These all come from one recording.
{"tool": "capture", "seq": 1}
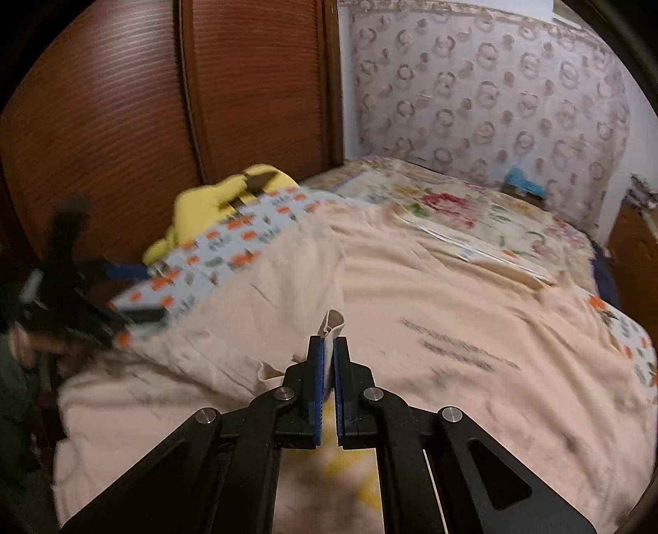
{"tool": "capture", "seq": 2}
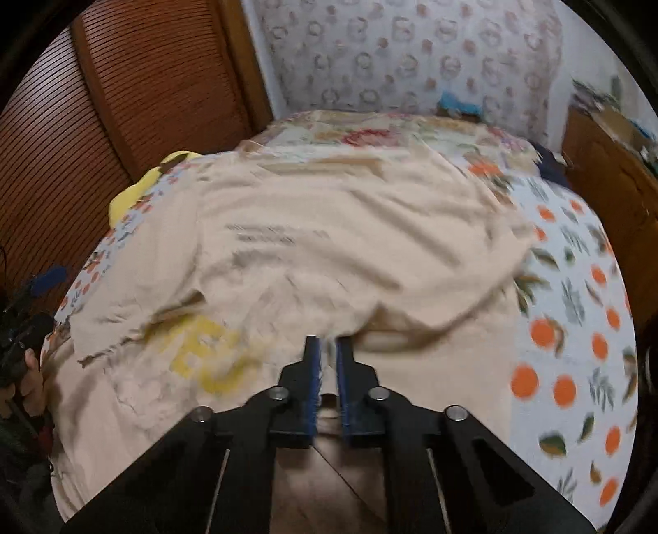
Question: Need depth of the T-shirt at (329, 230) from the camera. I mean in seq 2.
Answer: 18.0 cm or so.

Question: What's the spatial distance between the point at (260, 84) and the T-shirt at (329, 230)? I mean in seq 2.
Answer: Best guess: 215.8 cm.

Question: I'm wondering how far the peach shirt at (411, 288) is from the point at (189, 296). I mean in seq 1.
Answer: That's roughly 24.3 cm.

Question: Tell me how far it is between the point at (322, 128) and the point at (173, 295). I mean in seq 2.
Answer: Straight line: 116.0 cm.

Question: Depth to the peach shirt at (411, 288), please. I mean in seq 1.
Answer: 24.0 cm.

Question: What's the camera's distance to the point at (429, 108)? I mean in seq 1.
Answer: 151.1 cm.

